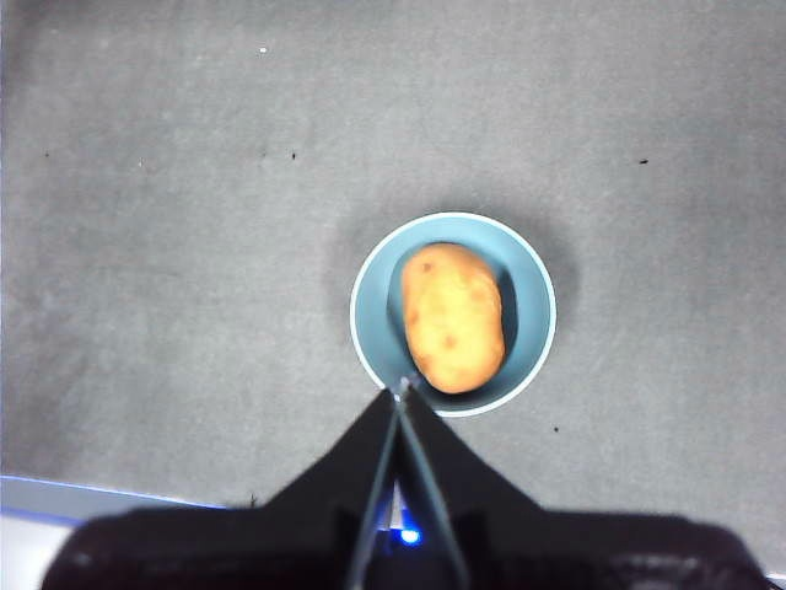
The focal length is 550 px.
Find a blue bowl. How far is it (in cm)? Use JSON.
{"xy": [520, 271], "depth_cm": 34.4}
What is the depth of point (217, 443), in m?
0.390
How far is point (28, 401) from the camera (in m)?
0.422
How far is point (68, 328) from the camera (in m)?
0.427
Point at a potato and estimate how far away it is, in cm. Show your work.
Location: (448, 285)
Edge pixels: (447, 244), (458, 392)
Span in pixels = sqrt((458 - 447)^2 + (392 - 244)^2) = 148 px
True span ≈ 9.0 cm
Depth = focal length * true span / span in pixels = 550 * 9.0 / 148 = 33.4 cm
